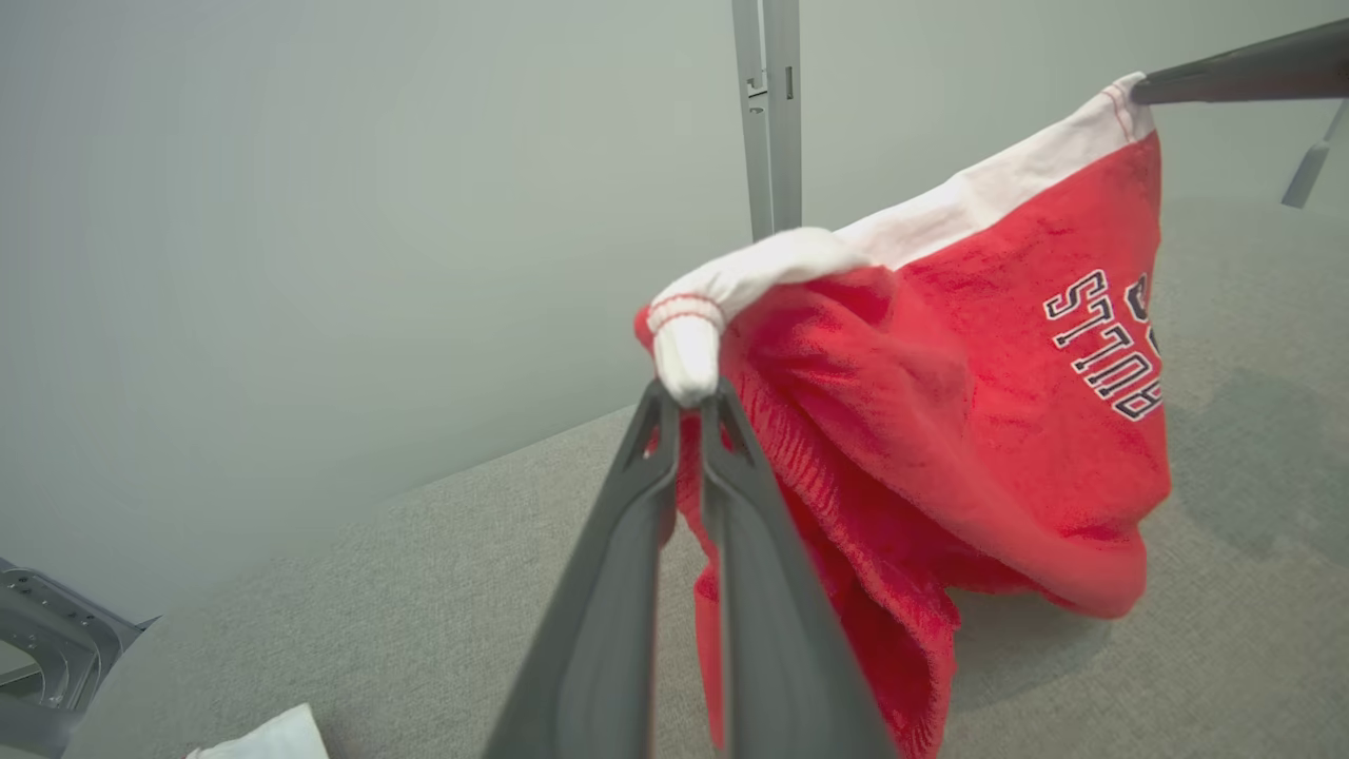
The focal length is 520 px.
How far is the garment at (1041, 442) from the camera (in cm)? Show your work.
True span ≈ 18.2 cm
Opposite edges: (889, 208), (1139, 594)
Span in pixels = √((1139 − 889)² + (594 − 208)²) = 460 px
Distance from the camera = focal length × true span ÷ span in pixels = 520 × 18.2 ÷ 460 = 20.6 cm
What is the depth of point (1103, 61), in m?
0.72
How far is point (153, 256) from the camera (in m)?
0.45
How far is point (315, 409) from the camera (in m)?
0.59
